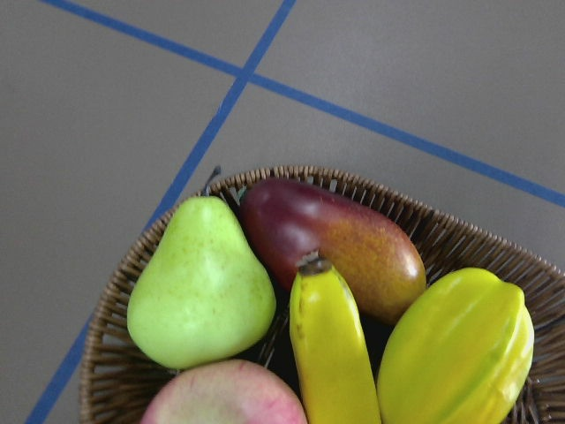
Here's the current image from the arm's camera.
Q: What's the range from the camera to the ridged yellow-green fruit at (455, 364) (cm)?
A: 17.6 centimetres, roughly.
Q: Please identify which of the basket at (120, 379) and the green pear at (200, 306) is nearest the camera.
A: That's the green pear.
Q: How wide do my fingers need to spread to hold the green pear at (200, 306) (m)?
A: 0.069 metres
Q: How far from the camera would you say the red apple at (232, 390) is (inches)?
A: It's 6.8 inches away.
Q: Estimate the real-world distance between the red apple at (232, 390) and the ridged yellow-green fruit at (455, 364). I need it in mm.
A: About 97 millimetres.
